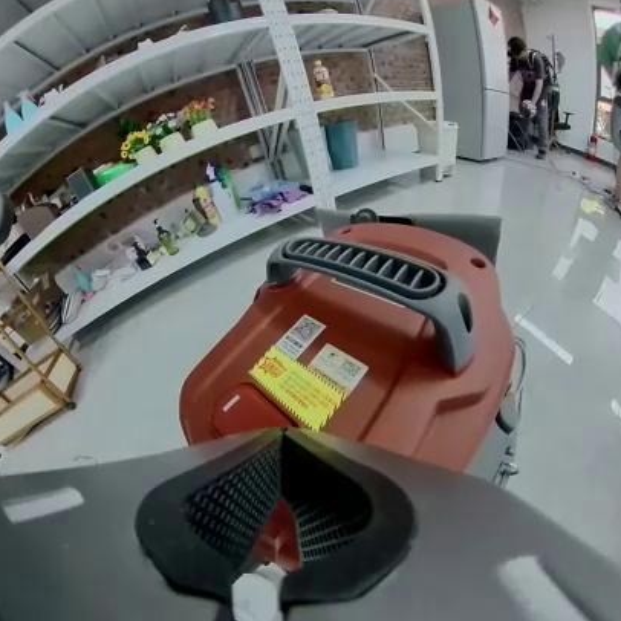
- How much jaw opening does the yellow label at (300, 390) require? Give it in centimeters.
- 2.6 cm
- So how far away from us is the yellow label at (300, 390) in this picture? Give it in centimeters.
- 12.9 cm
